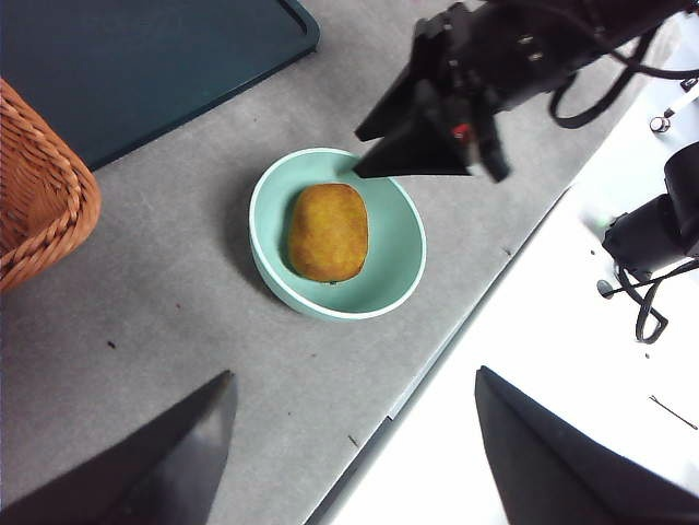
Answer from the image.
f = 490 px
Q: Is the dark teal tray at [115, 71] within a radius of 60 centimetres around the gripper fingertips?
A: Yes.
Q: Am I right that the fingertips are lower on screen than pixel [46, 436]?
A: No.
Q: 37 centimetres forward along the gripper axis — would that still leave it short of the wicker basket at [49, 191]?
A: No.
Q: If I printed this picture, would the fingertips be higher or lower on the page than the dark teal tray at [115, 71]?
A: Lower.
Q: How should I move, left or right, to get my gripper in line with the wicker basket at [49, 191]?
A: Left.
